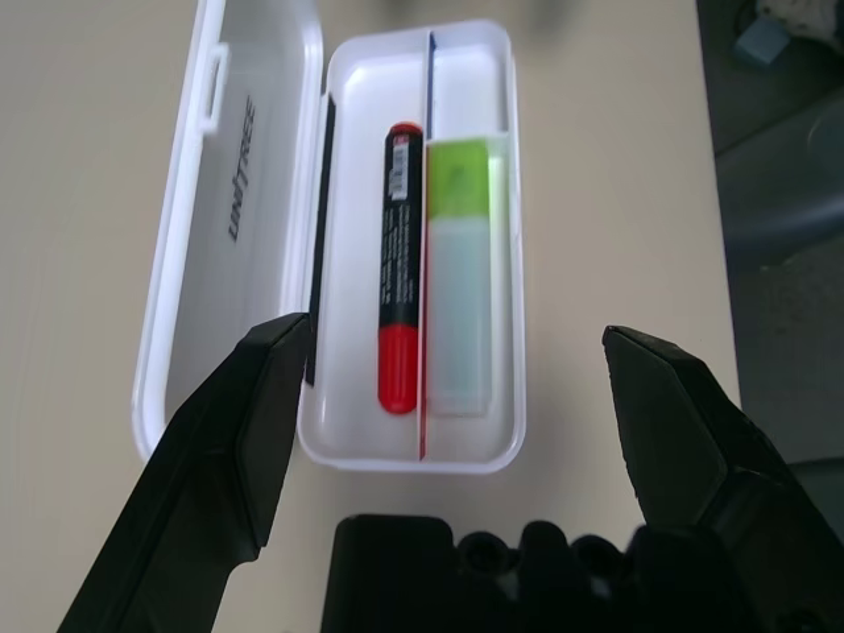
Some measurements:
Figure out the length of the red marker at pixel (397, 263). 12.6 cm
I need to know which is nearer the camera, the white highlighter at pixel (462, 317) or the tray at pixel (474, 79). The white highlighter
Estimate how far from the lens the red marker at pixel (397, 263) is. 21.3 cm
What gripper opening do I need for the red marker at pixel (397, 263)? 1.7 cm
